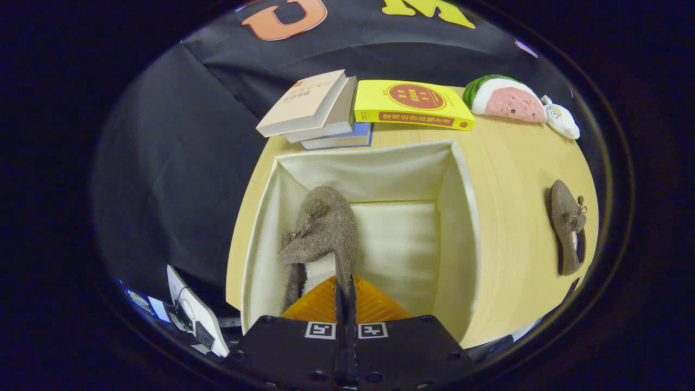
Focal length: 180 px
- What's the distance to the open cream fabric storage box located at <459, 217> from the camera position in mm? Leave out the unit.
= 134
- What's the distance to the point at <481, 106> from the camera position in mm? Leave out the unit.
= 282
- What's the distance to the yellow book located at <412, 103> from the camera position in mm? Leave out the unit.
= 313
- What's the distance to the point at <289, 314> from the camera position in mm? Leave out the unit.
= 75
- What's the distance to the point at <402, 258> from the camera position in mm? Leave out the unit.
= 237
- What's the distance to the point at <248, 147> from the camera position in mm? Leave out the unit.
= 711
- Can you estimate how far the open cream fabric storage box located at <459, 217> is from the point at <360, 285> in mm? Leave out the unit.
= 107
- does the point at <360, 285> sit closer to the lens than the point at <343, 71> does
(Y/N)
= Y
